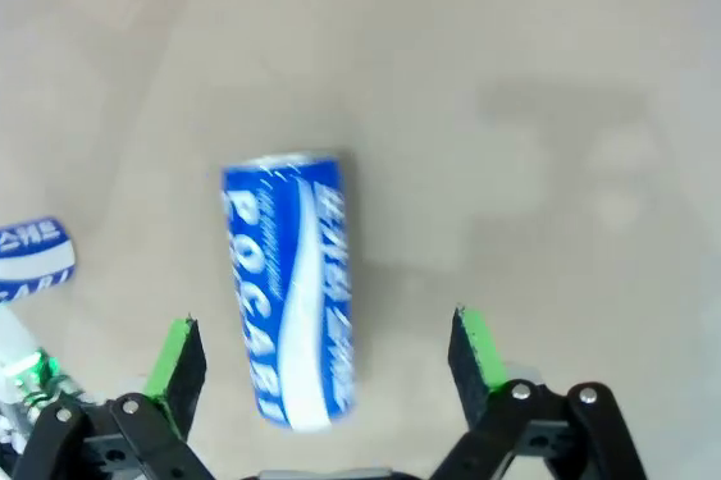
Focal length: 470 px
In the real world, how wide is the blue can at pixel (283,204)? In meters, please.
0.05 meters
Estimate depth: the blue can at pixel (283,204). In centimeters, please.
19 centimeters
